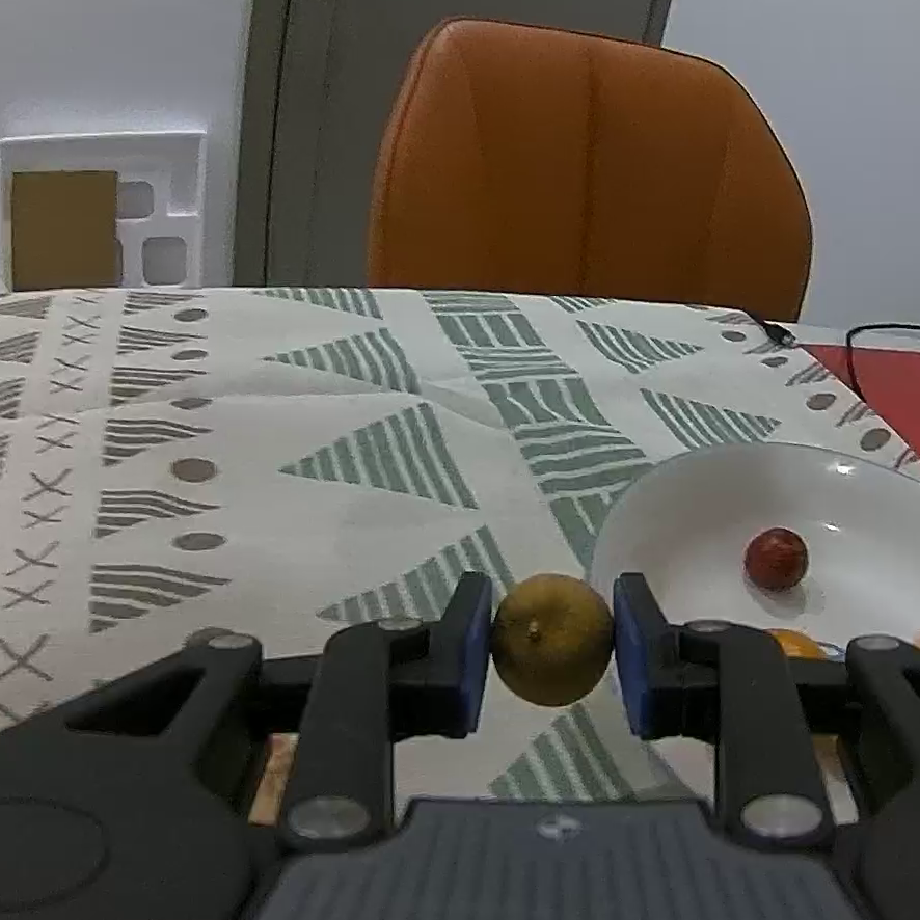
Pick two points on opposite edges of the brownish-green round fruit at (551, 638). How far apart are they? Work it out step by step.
True size ≈ 2.4 cm
Edges: (539, 705), (563, 575)
Size in pixels = √((563 - 539)² + (705 - 575)²) = 132 px
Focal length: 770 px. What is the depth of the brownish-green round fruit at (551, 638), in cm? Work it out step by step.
Depth = focal length · true size / size in pixels = 770 · 2.4 / 132 = 14.0 cm
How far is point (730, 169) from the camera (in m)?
0.775
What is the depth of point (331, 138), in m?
1.498
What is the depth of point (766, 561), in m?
0.283
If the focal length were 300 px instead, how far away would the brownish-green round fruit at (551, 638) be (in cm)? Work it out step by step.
Depth = focal length · true size / size in pixels = 300 · 2.4 / 132 = 5.5 cm
